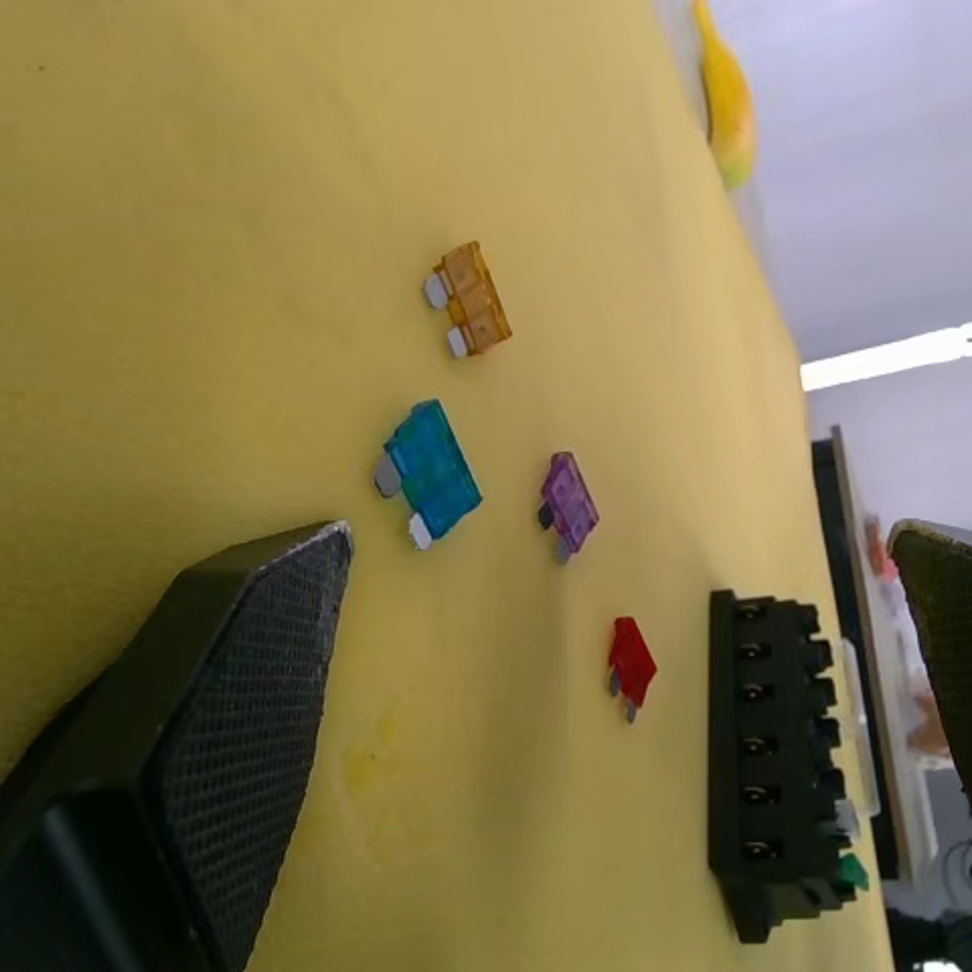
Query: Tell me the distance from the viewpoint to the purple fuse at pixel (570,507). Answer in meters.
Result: 0.17 meters
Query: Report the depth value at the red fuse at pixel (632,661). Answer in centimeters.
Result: 19 centimeters
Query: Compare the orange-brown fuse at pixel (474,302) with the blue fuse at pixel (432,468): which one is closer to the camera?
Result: The blue fuse
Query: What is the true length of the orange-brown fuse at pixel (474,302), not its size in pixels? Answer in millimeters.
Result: 18 millimeters
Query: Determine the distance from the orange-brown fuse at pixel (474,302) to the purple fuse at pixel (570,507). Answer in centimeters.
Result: 5 centimeters
